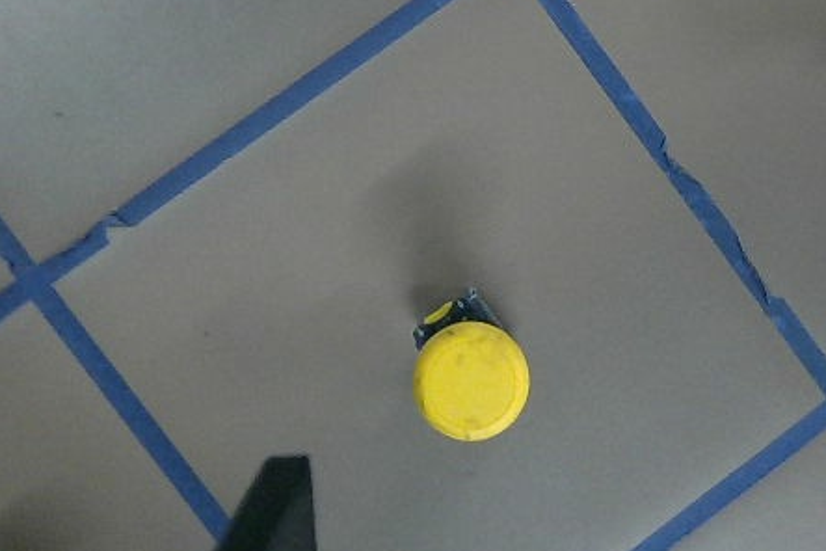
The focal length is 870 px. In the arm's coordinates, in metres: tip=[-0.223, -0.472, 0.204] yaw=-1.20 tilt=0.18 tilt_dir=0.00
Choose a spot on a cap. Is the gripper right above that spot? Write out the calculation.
Cap: pixel (471, 367)
Where the gripper would land: (519, 360)
Gap right in the image ≈ -0.016 m
Gap up in the image ≈ -0.002 m
Image right, in the arm's axes = (cos(yaw), sin(yaw)) = (cos(-1.20), sin(-1.20)) = (0.362, -0.932)
Image up, in the arm's axes = (-sin(yaw), cos(yaw)) = (0.932, 0.362)
Move = gap right × image right + gap up × image up = -0.016 × (0.362, -0.932) + (-0.002) × (0.932, 0.362) = (-0.008, 0.014) m
New position = tip + move = (-0.223, -0.472) + (-0.008, 0.014) = (-0.231, -0.458) m
Distance to move = √((-0.008)² + 0.014²) = 0.016 m
Lined up (within 0.02 m)? 0.016 < 0.02, so yes
